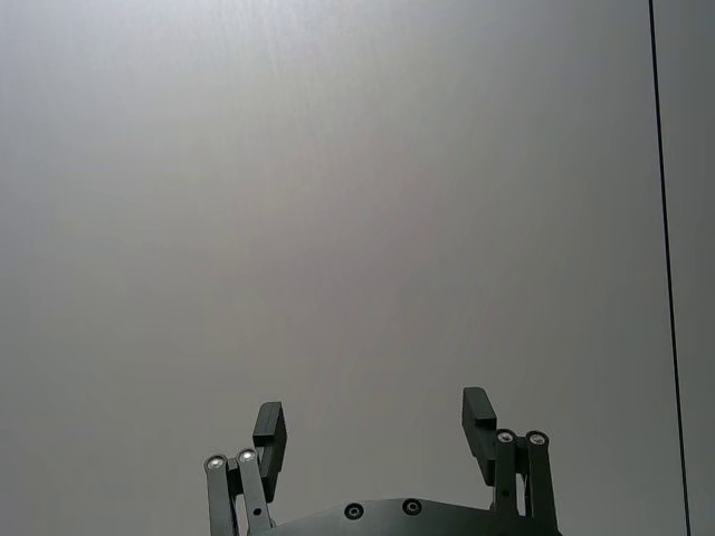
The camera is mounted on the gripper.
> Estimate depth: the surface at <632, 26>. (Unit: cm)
47.3 centimetres
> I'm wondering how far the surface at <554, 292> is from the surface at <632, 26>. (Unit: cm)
30.1 centimetres
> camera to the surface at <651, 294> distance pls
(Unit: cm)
50.3 centimetres
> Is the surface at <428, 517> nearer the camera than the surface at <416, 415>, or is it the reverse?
the surface at <428, 517>
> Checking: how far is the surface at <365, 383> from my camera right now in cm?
47.5 centimetres
